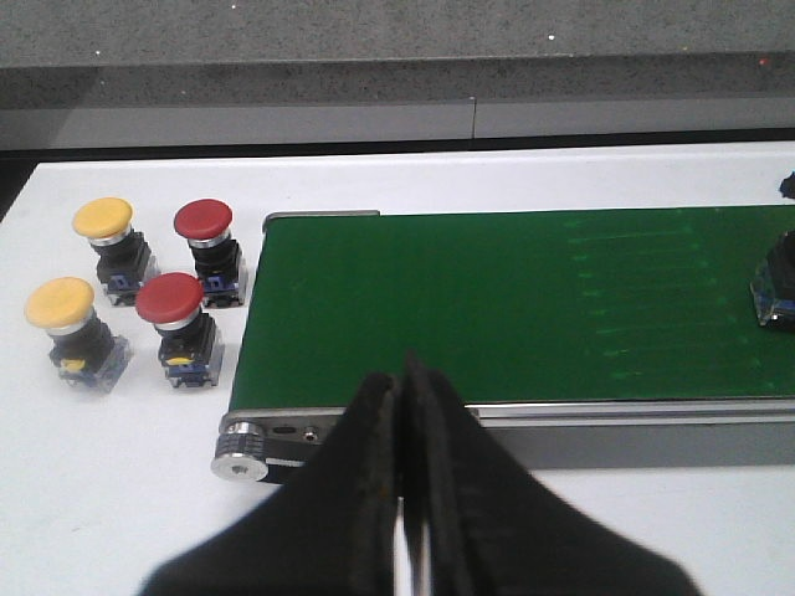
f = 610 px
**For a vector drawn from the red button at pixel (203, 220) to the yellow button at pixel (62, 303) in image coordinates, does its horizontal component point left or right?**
left

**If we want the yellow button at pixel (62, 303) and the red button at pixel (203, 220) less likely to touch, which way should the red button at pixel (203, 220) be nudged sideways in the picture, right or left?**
right

